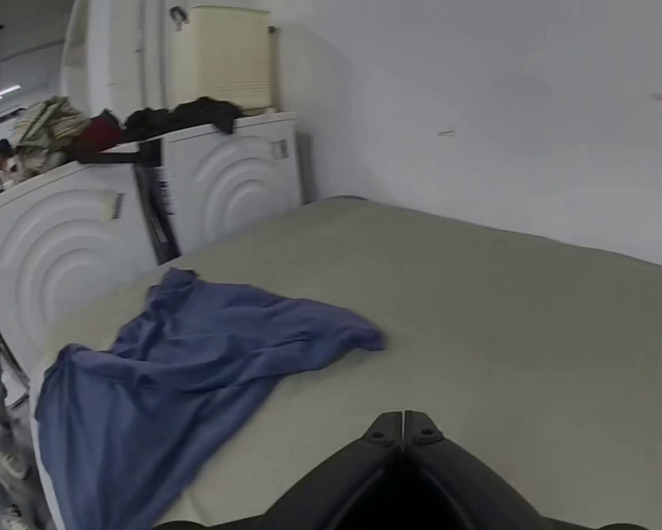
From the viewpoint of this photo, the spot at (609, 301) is 46.7 centimetres away.
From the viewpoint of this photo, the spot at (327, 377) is 42.3 centimetres away.
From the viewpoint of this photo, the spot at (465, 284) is 59.2 centimetres away.
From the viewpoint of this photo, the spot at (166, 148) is 89.3 centimetres away.
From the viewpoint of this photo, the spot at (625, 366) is 32.2 centimetres away.
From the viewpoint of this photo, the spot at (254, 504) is 27.2 centimetres away.
